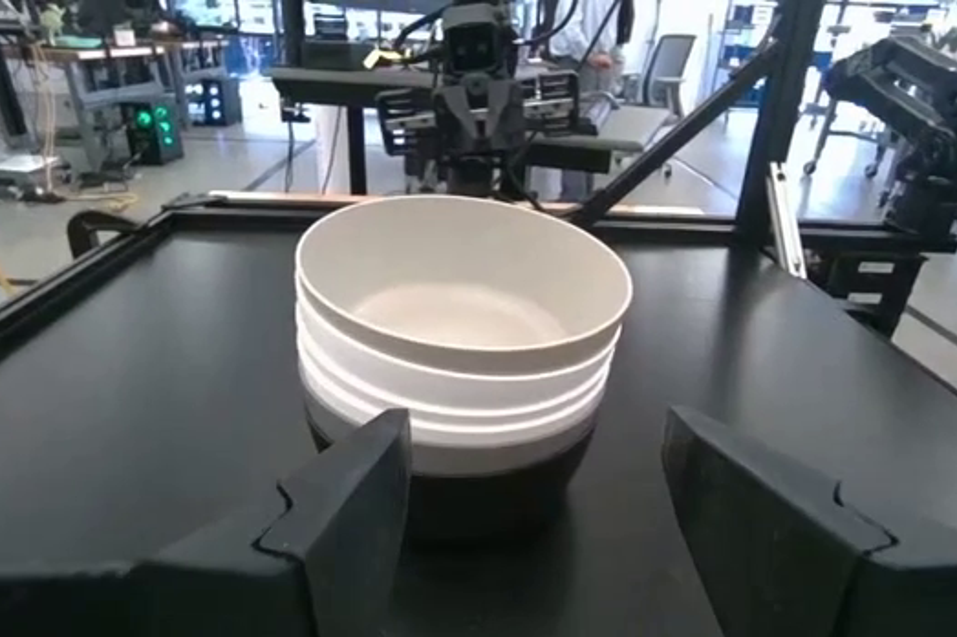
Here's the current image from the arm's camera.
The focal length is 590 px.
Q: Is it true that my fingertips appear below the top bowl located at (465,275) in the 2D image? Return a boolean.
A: True
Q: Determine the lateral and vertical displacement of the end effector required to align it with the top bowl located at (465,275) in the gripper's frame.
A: Left: 2.3 centimeters, down: 3.4 centimeters
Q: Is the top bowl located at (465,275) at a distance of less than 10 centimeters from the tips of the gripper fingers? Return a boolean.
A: False
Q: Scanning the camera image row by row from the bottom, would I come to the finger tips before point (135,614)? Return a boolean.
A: False
